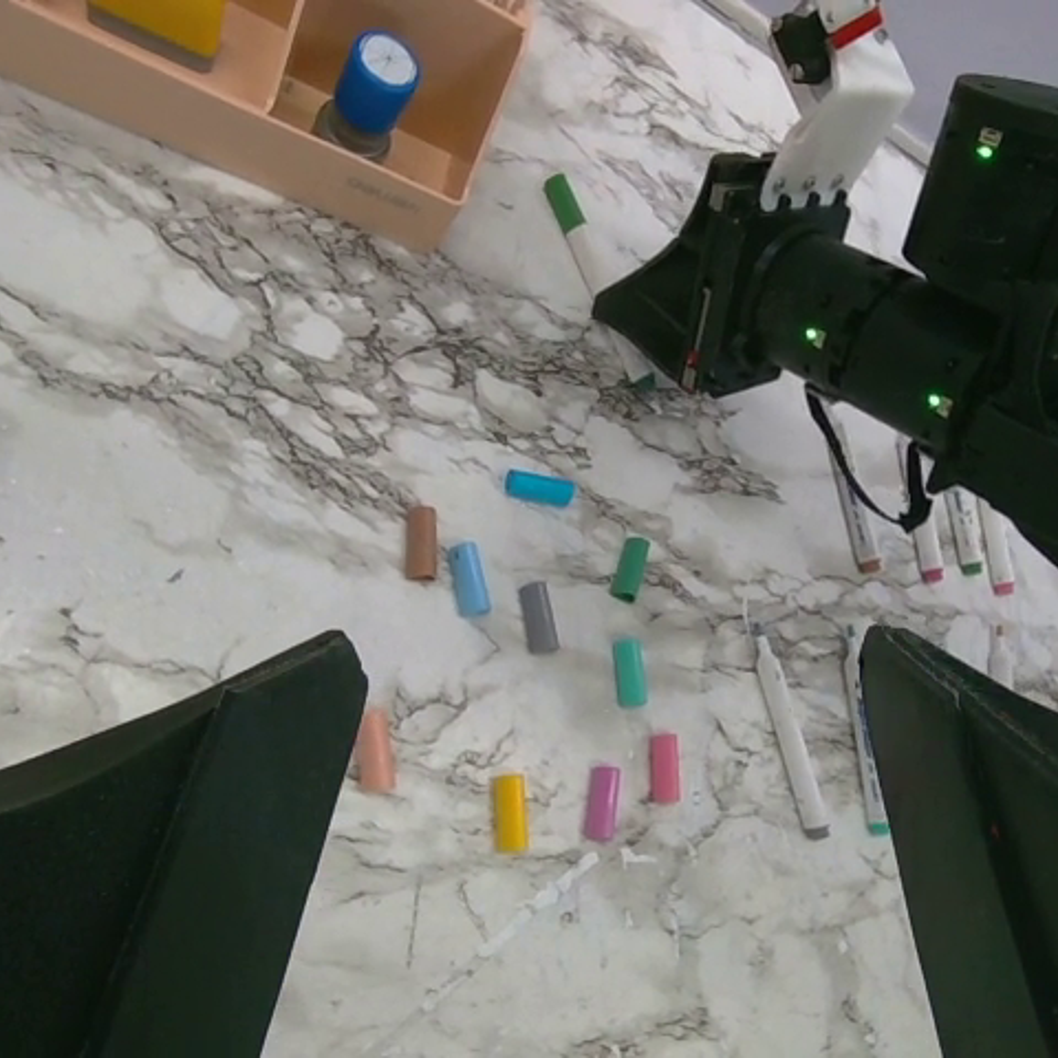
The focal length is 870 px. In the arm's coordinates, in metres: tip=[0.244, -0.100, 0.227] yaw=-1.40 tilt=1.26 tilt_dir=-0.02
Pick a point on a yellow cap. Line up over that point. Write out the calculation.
Yellow cap: at (508, 787)
Spot straight below the gripper: (332, 752)
Gap right in the image ≈ 0.071 m
Gap up in the image ≈ -0.011 m
Image right, in the arm's axes = (cos(yaw), sin(yaw)) = (cos(-1.40), sin(-1.40)) = (0.170, -0.985)
Image up, in the arm's axes = (-sin(yaw), cos(yaw)) = (0.985, 0.170)
Move = gap right × image right + gap up × image up = 0.071 × (0.170, -0.985) + (-0.011) × (0.985, 0.170) = (0.001, -0.072) m
Target = tip + move = (0.244, -0.100) + (0.001, -0.072) = (0.245, -0.172) m
Length of the move = √(0.001² + (-0.072)²) = 0.072 m
Already lined up (within 0.02 m)? 0.072 ≥ 0.02, so no
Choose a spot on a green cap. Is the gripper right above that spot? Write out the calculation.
Green cap: at (631, 567)
Spot straight below the gripper: (332, 752)
Gap right in the image ≈ 0.127 m
Gap up in the image ≈ 0.092 m
Image right, in the arm's axes = (cos(yaw), sin(yaw)) = (cos(-1.40), sin(-1.40)) = (0.170, -0.985)
Image up, in the arm's axes = (-sin(yaw), cos(yaw)) = (0.985, 0.170)
Move = gap right × image right + gap up × image up = 0.127 × (0.170, -0.985) + 0.092 × (0.985, 0.170) = (0.112, -0.109) m
Target = tip + move = (0.244, -0.100) + (0.112, -0.109) = (0.356, -0.209) m
Length of the move = √(0.112² + (-0.109)²) = 0.156 m
Lined up (within 0.02 m)? 0.156 ≥ 0.02, so no
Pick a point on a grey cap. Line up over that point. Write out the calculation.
Grey cap: at (538, 616)
Spot straight below the gripper: (332, 752)
Gap right in the image ≈ 0.081 m
Gap up in the image ≈ 0.062 m
Image right, in the arm's axes = (cos(yaw), sin(yaw)) = (cos(-1.40), sin(-1.40)) = (0.170, -0.985)
Image up, in the arm's axes = (-sin(yaw), cos(yaw)) = (0.985, 0.170)
Move = gap right × image right + gap up × image up = 0.081 × (0.170, -0.985) + 0.062 × (0.985, 0.170) = (0.075, -0.069) m
Target = tip + move = (0.244, -0.100) + (0.075, -0.069) = (0.319, -0.169) m
Length of the move = √(0.075² + (-0.069)²) = 0.102 m
Already lined up (within 0.02 m)? 0.102 ≥ 0.02, so no
